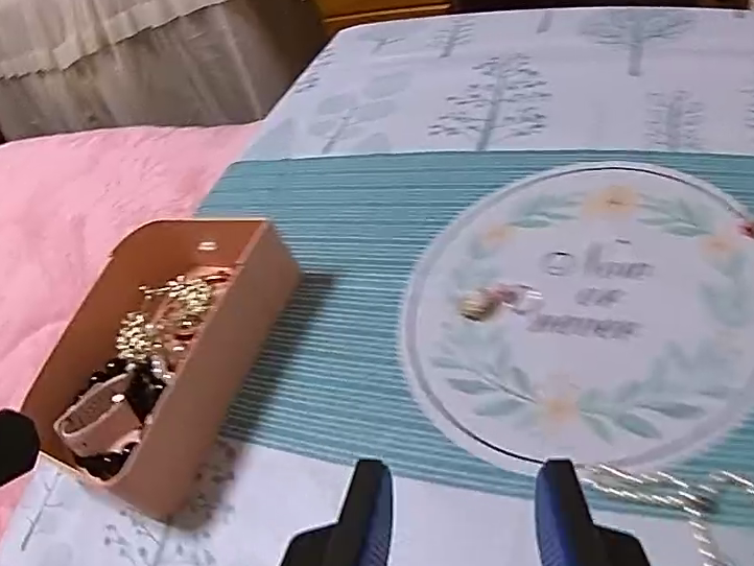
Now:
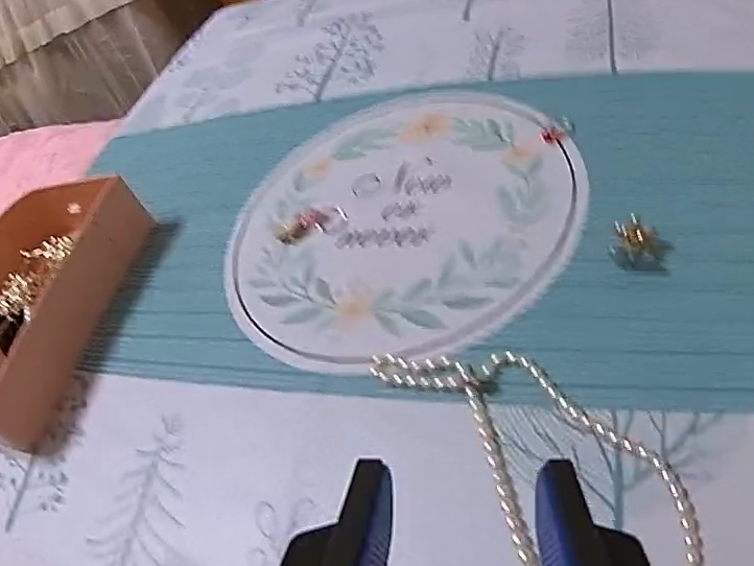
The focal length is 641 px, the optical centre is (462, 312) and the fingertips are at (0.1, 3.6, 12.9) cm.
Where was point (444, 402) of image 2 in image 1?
[663, 518]
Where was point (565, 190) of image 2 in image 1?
out of view
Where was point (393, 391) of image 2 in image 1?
[609, 503]
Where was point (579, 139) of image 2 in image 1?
out of view
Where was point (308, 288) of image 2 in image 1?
[503, 377]
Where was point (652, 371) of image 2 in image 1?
out of view
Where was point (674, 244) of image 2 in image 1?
out of view
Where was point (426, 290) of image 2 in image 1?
[636, 394]
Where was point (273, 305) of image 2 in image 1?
[463, 391]
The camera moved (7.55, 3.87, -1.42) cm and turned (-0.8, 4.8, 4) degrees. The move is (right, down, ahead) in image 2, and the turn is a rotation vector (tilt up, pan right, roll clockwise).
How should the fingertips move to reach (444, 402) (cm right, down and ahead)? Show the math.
Same point in image 1: (663, 518)
Lens distortion: too large to triangulate
Depth by eye ≈ 26.6 cm
Right of the camera = (x − centre x) × depth / focal length = (444 − 462) × 26.6 / 641 = -0.7 cm
Down from the camera = (y − centre y) × depth / focal length = (402 − 312) × 26.6 / 641 = 3.7 cm
From the fingertips = (right, down, depth) − fingertips = (-0.7, 3.7, 26.6) − (0.1, 3.6, 12.9) = (-0.8, 0.1, 13.7) cm
Would the fingertips close on that exact spot? no
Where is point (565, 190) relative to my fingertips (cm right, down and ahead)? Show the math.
Same point in image 1: out of view, so can't triangulate
Depth by eye ≈ 32.2 cm
Right of the camera ≈ 5.3 cm
Down from the camera ≈ -6.3 cm
From the fingertips = (right, down, depth) − fingertips = (5.3, -6.3, 32.2) − (0.1, 3.6, 12.9) = (5.2, -9.9, 19.3) cm
Would the fingertips close on that exact spot? no
